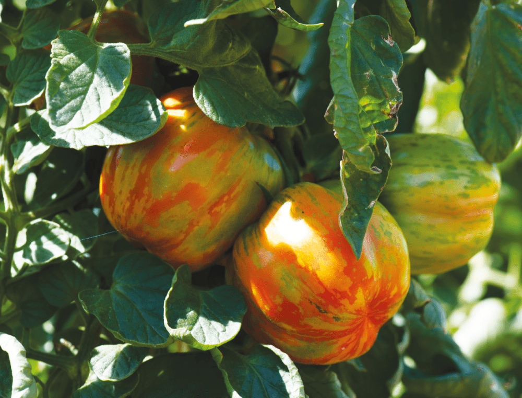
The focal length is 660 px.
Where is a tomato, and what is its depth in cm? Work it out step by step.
Position in the image: (189, 184)
Edges: (106, 214), (275, 154)
Size in the image = sqrt((275 - 106)**2 + (214 - 154)**2) = 179 px
Real size ~ 7.3 cm
Distance from the camera = focal length * real size / size in the image = 660 * 7.3 / 179 = 26.9 cm
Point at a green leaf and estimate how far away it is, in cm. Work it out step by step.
Position in the image: (112, 126)
Edges: (40, 138), (165, 112)
Size in the image = sqrt((165 - 40)**2 + (138 - 112)**2) = 128 px
Real size ~ 4.6 cm
Distance from the camera = focal length * real size / size in the image = 660 * 4.6 / 128 = 23.7 cm
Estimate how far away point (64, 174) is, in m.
0.289
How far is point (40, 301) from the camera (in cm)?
28.0
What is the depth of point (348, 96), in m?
0.228
